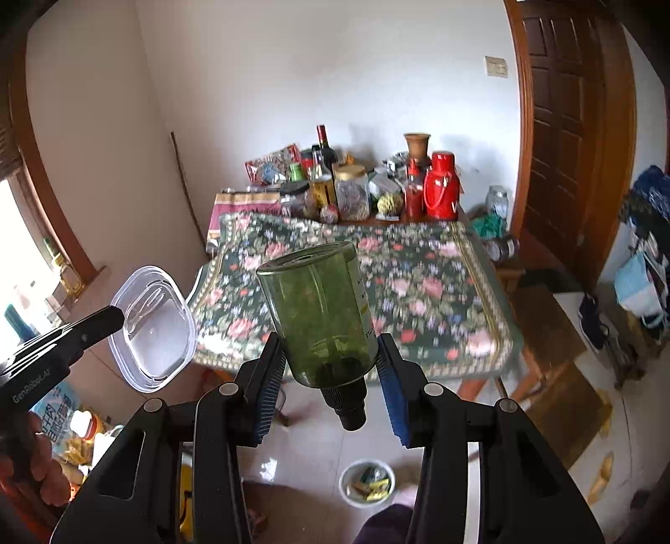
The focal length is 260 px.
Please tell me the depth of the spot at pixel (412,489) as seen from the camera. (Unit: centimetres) 68.5 cm.
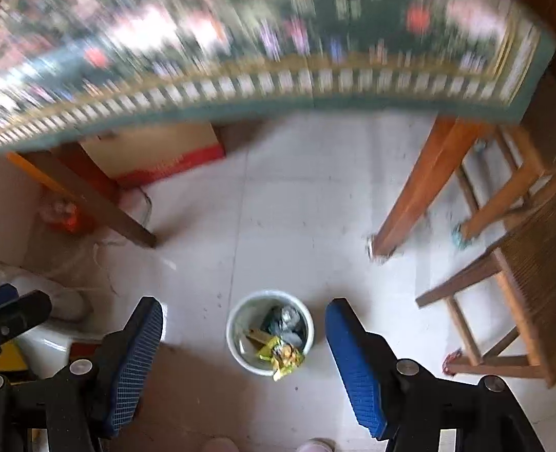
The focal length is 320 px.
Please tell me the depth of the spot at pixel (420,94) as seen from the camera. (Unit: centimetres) 24.4 cm.
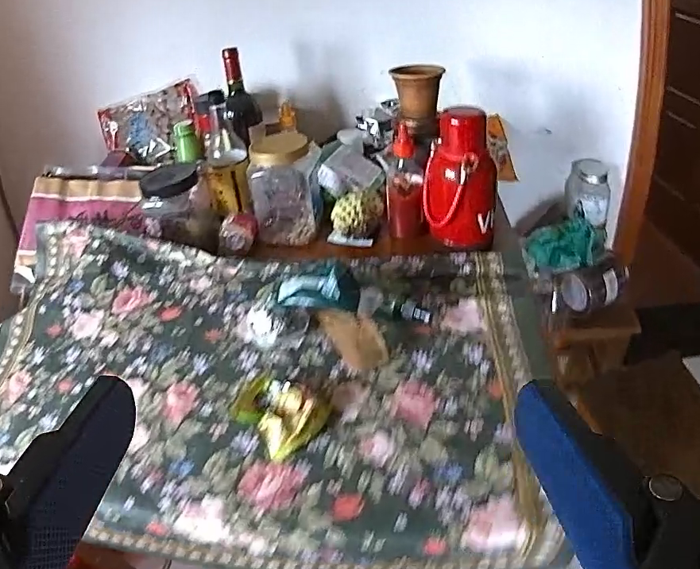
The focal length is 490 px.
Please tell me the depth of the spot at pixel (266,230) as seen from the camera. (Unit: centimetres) 75.2 cm.
